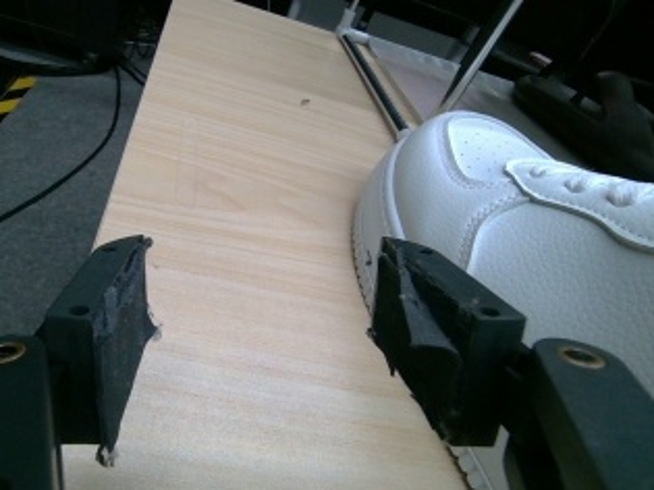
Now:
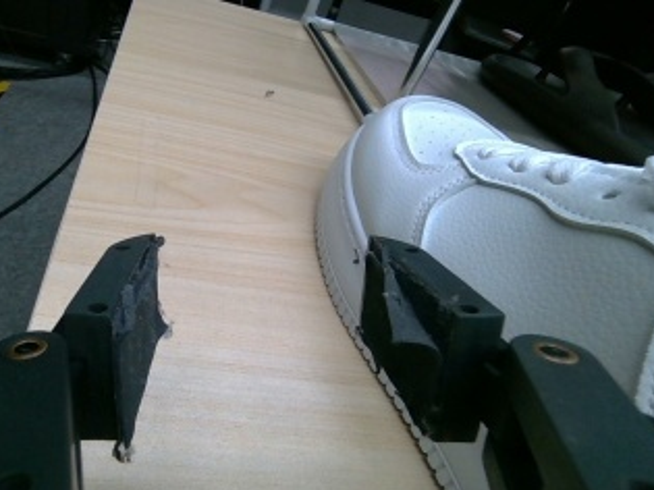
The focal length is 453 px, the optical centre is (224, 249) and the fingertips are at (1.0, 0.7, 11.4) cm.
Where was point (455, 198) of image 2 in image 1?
[507, 215]
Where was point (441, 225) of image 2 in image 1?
[491, 241]
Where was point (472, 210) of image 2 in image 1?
[525, 228]
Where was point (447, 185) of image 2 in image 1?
[498, 202]
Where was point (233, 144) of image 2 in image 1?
[270, 149]
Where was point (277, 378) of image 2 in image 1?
[313, 385]
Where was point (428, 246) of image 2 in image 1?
[478, 262]
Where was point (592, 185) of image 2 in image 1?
out of view
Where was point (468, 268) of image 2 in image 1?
[520, 287]
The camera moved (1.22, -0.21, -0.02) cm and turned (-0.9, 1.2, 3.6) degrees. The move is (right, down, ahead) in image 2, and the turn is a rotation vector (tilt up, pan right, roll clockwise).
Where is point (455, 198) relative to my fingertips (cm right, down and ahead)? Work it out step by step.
Same point in image 1: (507, 215)
Lens distortion: small
Corrected for the turn = (507, 215) rotated by (0.9, -1.2, -3.6) degrees = (492, 191)
Parallax in x = 492 − 455 = 37 px
Pixels from centre = 492 − 224 = 268 px
Depth = (focal length × move right − pixels from centre × move ahead) ÷ parallax = (453 × 1.22 − 268 × (-0.02)) ÷ 37 = (552.66 − (-5.36)) ÷ 37 = 558.02 ÷ 37 = 15.1 cm
Right of the camera = (x − centre x) × depth ÷ focal length = (455 − 224) × 15.1 ÷ 453 = 7.7 cm
Down from the camera = (y − centre y) × depth ÷ focal length = (198 − 249) × 15.1 ÷ 453 = -1.7 cm
Offset = (right, down, depth) − fingertips = (7.7, -1.7, 15.1) − (1.0, 0.7, 11.4) = (6.7, -2.4, 3.7) cm
If I closed now, would that point be between the fingertips? no
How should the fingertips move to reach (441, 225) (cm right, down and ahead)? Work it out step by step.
Same point in image 1: (491, 241)
Lens distortion: small
Corrected for the turn = (491, 241) rotated by (0.9, -1.2, -3.6) degrees = (477, 218)
Parallax in x = 477 − 441 = 36 px
Pixels from centre = 477 − 224 = 253 px
Depth = (focal length × move right − pixels from centre × move ahead) ÷ parallax = (453 × 1.22 − 253 × (-0.02)) ÷ 36 = (552.66 − (-5.06)) ÷ 36 = 557.72 ÷ 36 = 15.5 cm
Right of the camera = (x − centre x) × depth ÷ focal length = (441 − 224) × 15.5 ÷ 453 = 7.4 cm
Down from the camera = (y − centre y) × depth ÷ focal length = (225 − 249) × 15.5 ÷ 453 = -0.8 cm
Offset = (right, down, depth) − fingertips = (7.4, -0.8, 15.5) − (1.0, 0.7, 11.4) = (6.4, -1.5, 4.1) cm
If I closed now, would that point be between the fingertips? no
